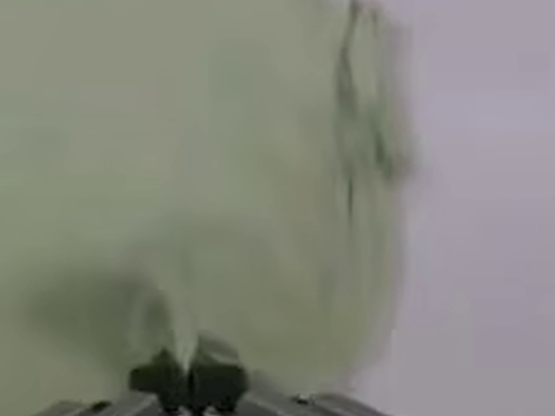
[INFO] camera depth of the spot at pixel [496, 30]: 55.9cm
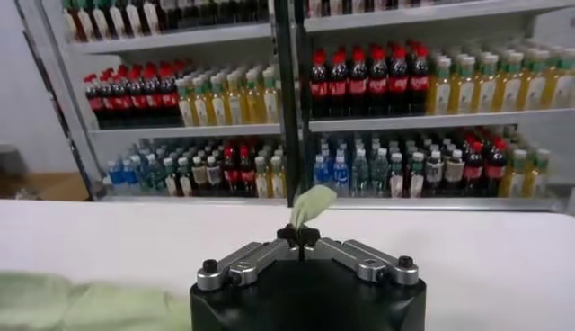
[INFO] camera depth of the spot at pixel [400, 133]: 131.9cm
